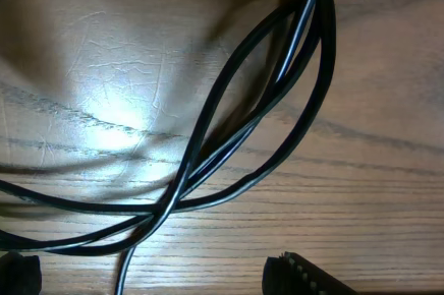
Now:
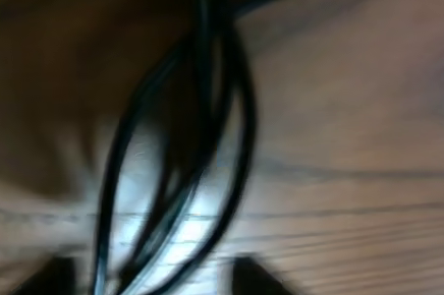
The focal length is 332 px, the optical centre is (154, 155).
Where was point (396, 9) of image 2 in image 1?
[442, 11]
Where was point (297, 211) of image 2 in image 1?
[316, 157]
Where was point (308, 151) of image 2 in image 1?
[340, 111]
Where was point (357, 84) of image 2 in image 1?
[393, 66]
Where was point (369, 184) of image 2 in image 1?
[374, 146]
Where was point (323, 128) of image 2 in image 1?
[356, 96]
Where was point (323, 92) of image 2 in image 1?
[366, 67]
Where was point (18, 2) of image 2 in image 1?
out of view
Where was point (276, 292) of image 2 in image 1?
on the gripper
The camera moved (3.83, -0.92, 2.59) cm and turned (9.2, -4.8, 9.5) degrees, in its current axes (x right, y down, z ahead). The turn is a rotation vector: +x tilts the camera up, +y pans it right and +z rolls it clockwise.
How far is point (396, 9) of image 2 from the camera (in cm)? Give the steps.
Same point in image 1: (442, 11)
Lens distortion: too large to triangulate
Depth by eye ≈ 9.8 cm
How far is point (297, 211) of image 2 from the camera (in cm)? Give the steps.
Same point in image 1: (316, 157)
Lens distortion: small
Corrected for the turn = (316, 157) rotated by (-9.2, 4.8, -9.5) degrees = (356, 181)
Parallax in x = 356 − 297 = 59 px
Pixels from centre = 356 − 154 = 202 px
Depth = (focal length × move right − pixels from centre × move ahead) ÷ parallax = (332 × 3.83 − 202 × 2.59) ÷ 59 = (1271.56 − 523.18) ÷ 59 = 748.38 ÷ 59 = 12.7 cm
